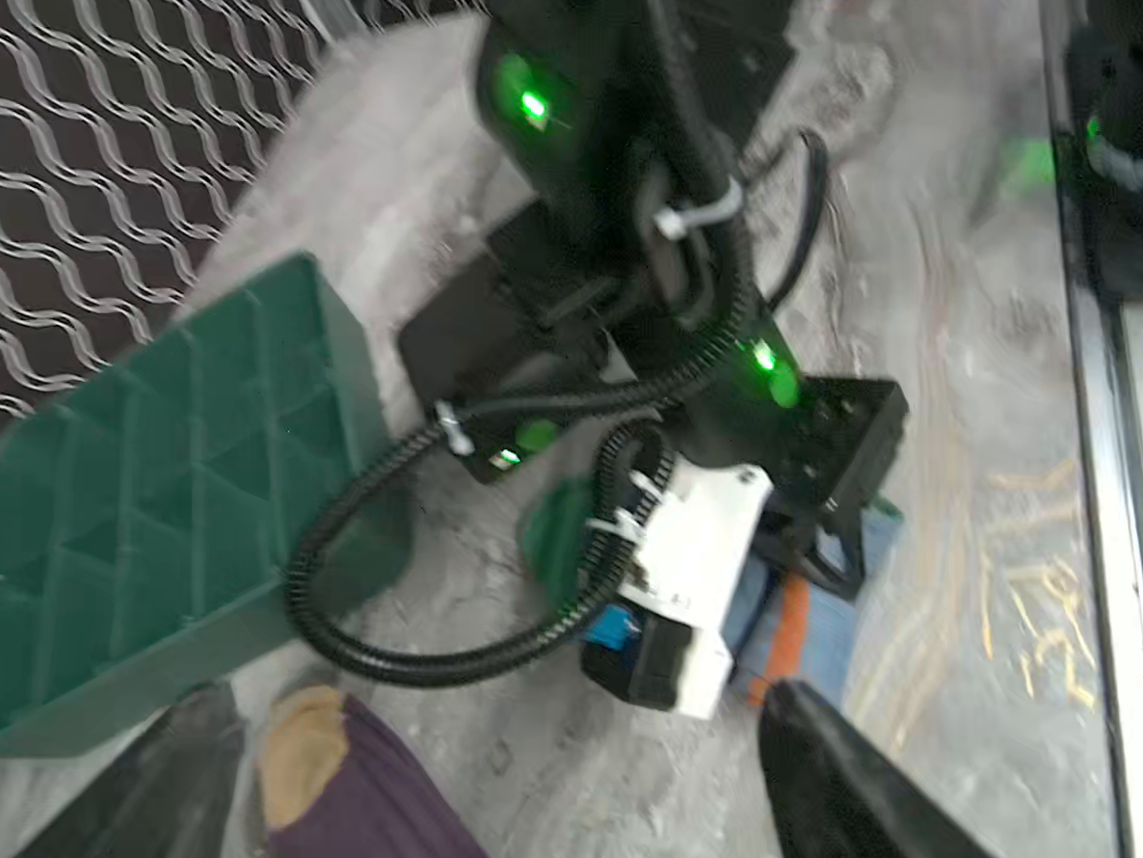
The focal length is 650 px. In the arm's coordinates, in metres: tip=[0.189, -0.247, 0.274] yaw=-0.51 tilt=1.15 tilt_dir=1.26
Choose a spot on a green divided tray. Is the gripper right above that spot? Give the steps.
Green divided tray: at (152, 492)
Where the gripper would land: (734, 824)
Gap right in the picture ≈ -0.343 m
Gap up in the picture ≈ 0.187 m
Picture right, in the arm's axes = (cos(yaw), sin(yaw)) = (cos(-0.51), sin(-0.51)) = (0.873, -0.488)
Picture up, in the arm's axes = (-sin(yaw), cos(yaw)) = (0.488, 0.873)
Move = gap right * picture right + gap up * picture up = -0.343 * (0.873, -0.488) + 0.187 * (0.488, 0.873) = (-0.208, 0.331) m
Goal = tip + move = (0.189, -0.247) + (-0.208, 0.331) = (-0.019, 0.084) m
Length of the move = sqrt((-0.208)^2 + 0.331^2) = 0.391 m
Lined up (within 0.02 m)? 0.391 >= 0.02, so no
